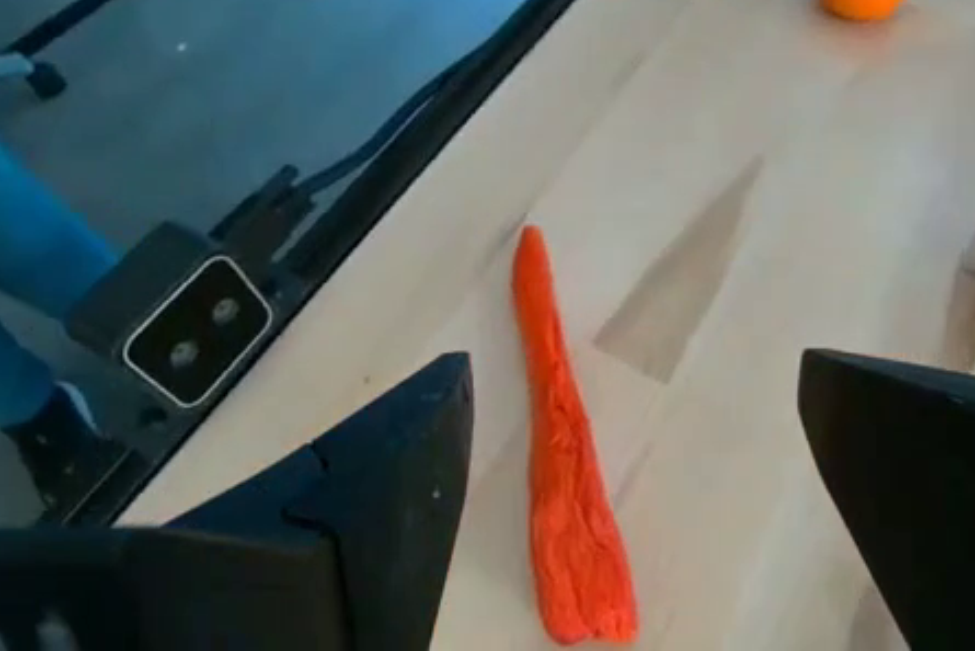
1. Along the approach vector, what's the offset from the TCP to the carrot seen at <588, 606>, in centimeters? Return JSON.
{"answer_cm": 6.1}
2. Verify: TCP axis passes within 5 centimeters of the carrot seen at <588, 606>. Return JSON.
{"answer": false}
